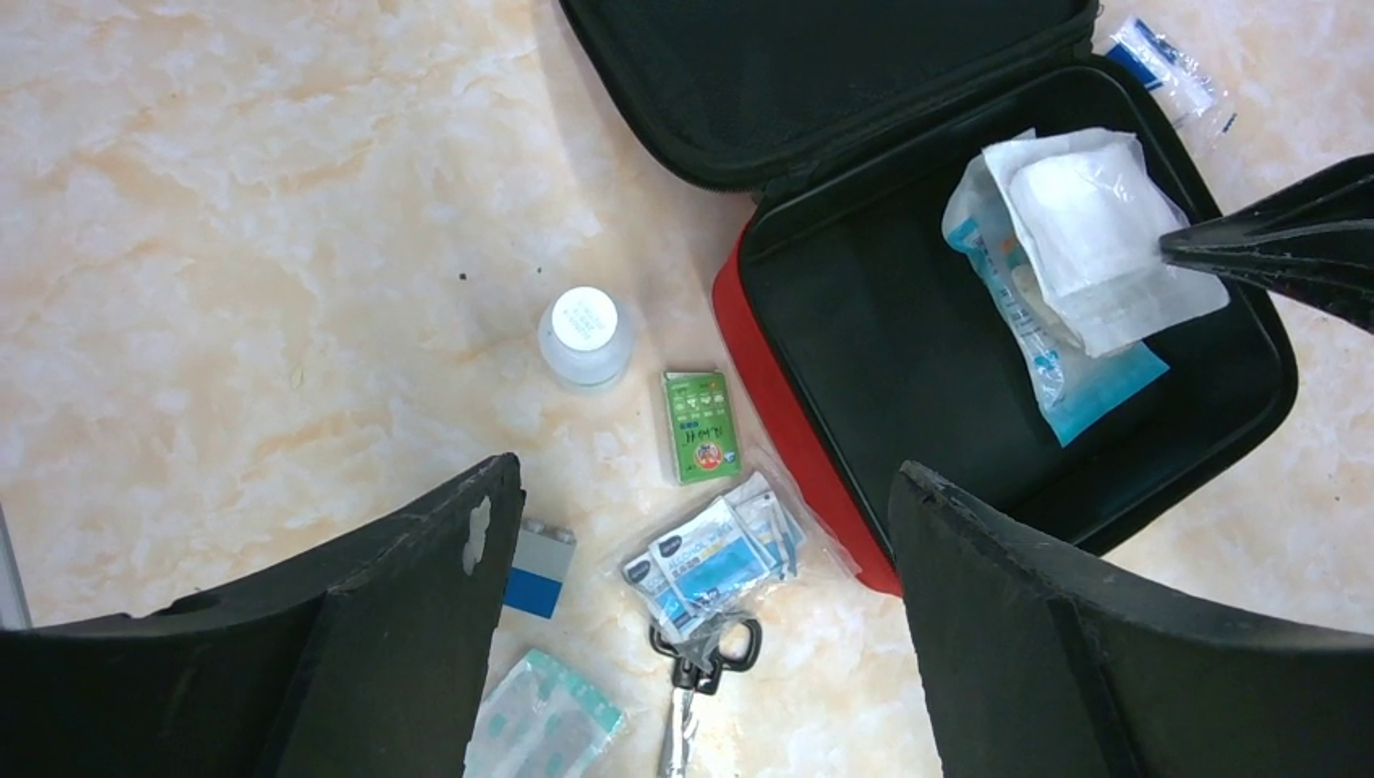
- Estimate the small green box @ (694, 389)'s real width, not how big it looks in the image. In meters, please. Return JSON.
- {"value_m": 0.034}
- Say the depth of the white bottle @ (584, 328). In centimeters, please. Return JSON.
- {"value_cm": 30.5}
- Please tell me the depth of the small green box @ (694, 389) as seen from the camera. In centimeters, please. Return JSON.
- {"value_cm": 39.0}
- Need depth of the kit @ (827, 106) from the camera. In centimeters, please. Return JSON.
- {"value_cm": 34.4}
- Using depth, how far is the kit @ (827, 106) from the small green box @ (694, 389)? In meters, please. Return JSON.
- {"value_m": 0.161}
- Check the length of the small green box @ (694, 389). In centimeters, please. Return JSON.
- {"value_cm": 5.9}
